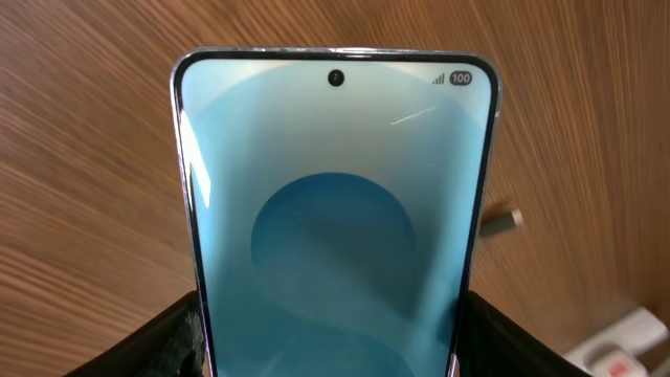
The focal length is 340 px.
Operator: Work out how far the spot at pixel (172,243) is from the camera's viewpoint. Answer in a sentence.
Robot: Measured from the camera, the spot at pixel (172,243) is 6.8 inches away.
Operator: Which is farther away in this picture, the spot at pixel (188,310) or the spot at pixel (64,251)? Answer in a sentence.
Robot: Between the spot at pixel (188,310) and the spot at pixel (64,251), the greater distance from the camera belongs to the spot at pixel (64,251).
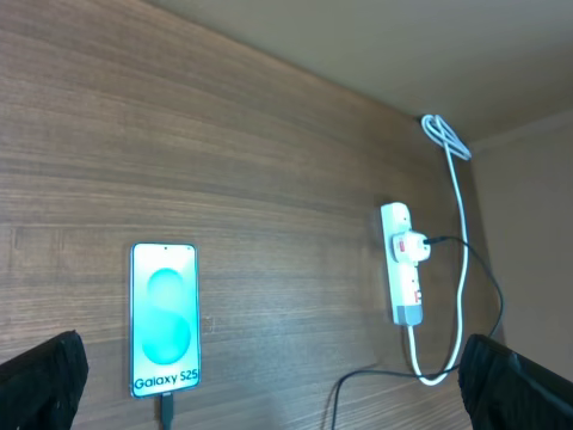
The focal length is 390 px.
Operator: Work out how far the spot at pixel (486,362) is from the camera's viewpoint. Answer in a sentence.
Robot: Measured from the camera, the spot at pixel (486,362) is 3.4 inches away.
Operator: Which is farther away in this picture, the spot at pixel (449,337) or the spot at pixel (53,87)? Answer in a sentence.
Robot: Between the spot at pixel (449,337) and the spot at pixel (53,87), the greater distance from the camera belongs to the spot at pixel (449,337).
